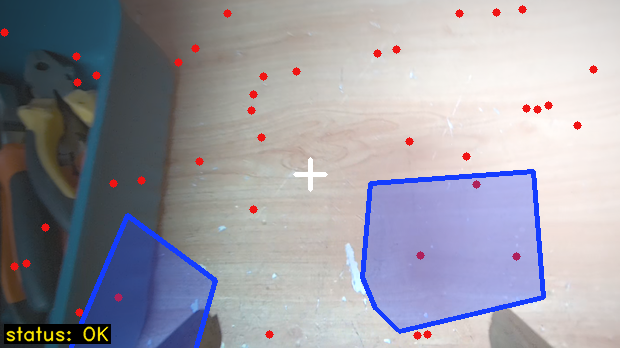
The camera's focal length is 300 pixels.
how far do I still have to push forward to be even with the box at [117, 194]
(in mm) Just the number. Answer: 78
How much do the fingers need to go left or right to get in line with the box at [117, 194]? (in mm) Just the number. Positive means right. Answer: -134
